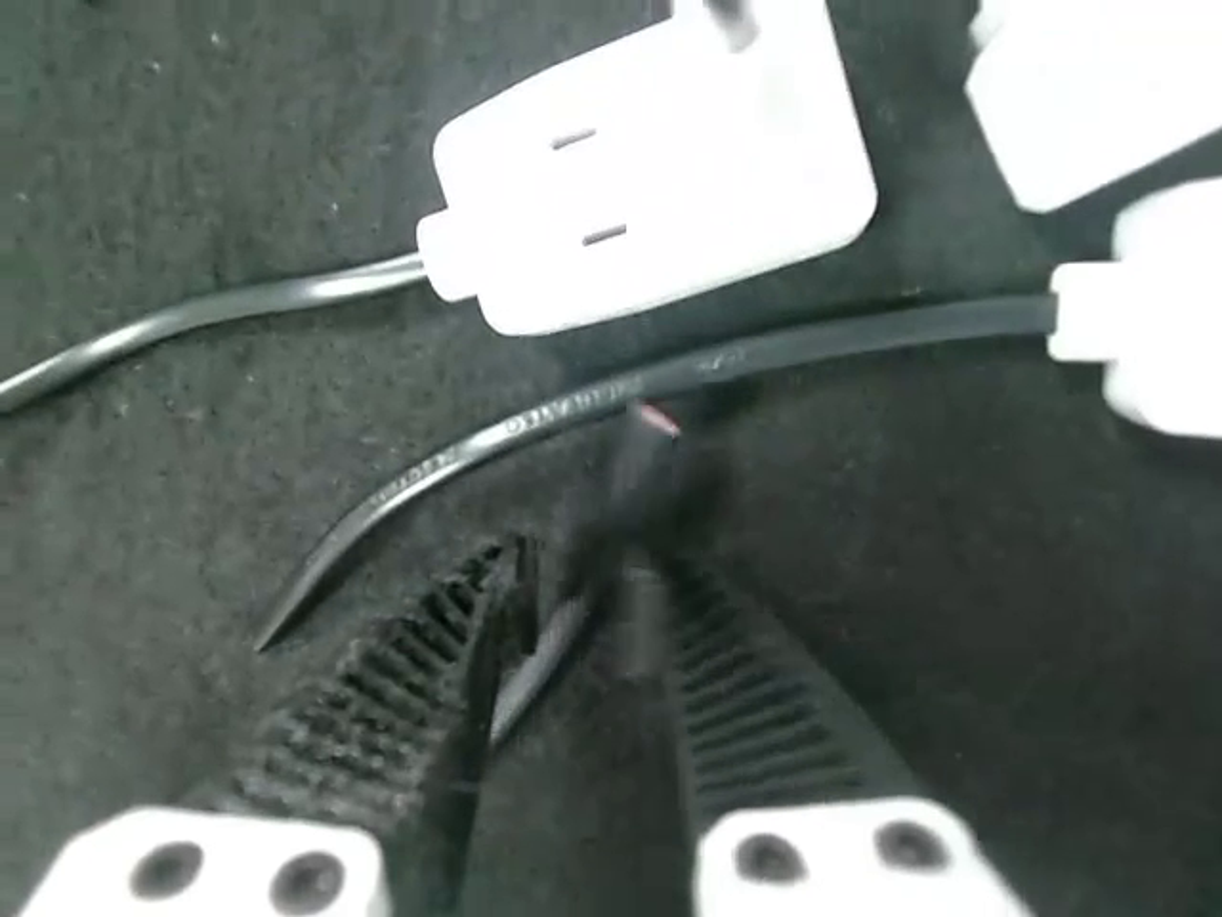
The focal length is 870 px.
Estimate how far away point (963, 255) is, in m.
0.11
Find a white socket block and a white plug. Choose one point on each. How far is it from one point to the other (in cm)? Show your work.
White socket block: pixel (648, 172), depth ~ 9.7 cm
White plug: pixel (1144, 344), depth ~ 9.5 cm
Difference in the image plane ~ 5.7 cm
Depth difference = 9.7 - 9.5 = 0.2 cm
Straight-line distance = sqrt(difference in the image plane**2 + depth difference**2) = sqrt(5.7**2 + 0.2**2) = 5.7 cm
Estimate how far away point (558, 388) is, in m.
0.12
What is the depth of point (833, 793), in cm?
8.3
